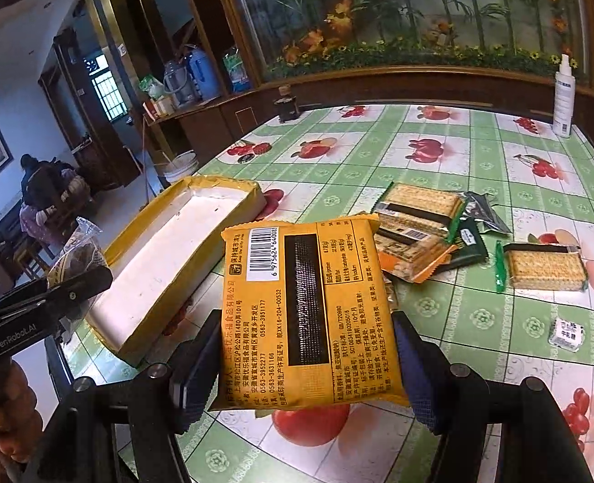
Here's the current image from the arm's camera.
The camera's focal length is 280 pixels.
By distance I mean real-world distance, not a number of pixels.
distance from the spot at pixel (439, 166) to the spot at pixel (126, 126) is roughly 4703 millimeters
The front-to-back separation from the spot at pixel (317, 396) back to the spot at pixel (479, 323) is 102 millimeters.
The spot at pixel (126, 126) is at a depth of 3605 millimeters.
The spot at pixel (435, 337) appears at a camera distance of 197 millimeters.
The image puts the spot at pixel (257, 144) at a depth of 619 millimeters.
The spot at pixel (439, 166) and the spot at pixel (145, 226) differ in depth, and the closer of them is the spot at pixel (439, 166).
